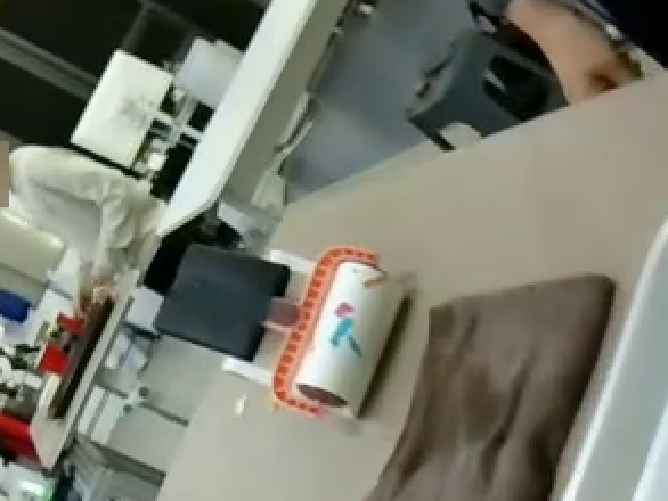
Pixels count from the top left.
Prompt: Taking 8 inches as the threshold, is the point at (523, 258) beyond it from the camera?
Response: Yep.

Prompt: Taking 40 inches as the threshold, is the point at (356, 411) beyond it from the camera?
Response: Nope.

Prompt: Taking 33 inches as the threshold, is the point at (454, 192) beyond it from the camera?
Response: Nope.

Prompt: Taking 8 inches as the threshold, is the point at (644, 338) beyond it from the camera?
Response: Yep.

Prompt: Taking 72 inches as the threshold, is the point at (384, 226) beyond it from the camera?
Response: Nope.

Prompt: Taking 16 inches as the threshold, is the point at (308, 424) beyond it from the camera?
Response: Yep.

